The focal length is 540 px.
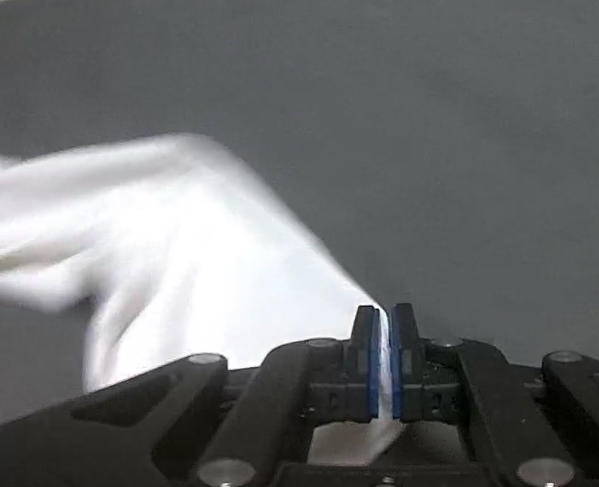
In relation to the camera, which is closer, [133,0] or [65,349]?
[65,349]

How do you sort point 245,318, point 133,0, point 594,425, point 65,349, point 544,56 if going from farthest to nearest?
1. point 133,0
2. point 544,56
3. point 65,349
4. point 245,318
5. point 594,425

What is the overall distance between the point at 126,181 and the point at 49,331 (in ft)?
0.265

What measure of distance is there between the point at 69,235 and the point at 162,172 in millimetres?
54

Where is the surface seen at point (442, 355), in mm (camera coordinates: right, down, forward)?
(29, 23, 108)

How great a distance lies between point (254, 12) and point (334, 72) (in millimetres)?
100

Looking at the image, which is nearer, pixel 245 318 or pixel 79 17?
pixel 245 318

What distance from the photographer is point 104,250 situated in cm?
22.8

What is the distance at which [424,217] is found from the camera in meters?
0.238

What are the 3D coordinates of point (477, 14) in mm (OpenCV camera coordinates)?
(115, -151, 324)

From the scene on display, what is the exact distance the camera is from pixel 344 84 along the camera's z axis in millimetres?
300

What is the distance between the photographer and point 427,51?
306mm

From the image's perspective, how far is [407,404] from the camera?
10.1 cm

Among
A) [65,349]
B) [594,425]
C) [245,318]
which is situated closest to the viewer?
[594,425]

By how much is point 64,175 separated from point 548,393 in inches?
9.28

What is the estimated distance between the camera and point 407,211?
241 mm

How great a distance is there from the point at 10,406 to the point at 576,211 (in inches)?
10.85

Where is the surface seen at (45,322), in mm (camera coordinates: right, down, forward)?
(-123, 39, 242)

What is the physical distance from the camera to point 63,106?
1.117 ft

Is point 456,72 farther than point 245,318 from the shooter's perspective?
Yes

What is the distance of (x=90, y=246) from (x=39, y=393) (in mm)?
72

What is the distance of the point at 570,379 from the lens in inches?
3.27

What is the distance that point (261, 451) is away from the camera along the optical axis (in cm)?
6.5
